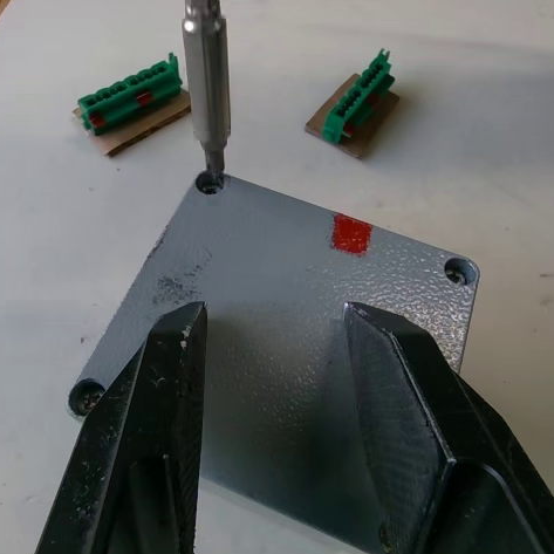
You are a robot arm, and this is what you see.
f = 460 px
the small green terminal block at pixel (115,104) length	1.8 in
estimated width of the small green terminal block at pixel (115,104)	0.5 in
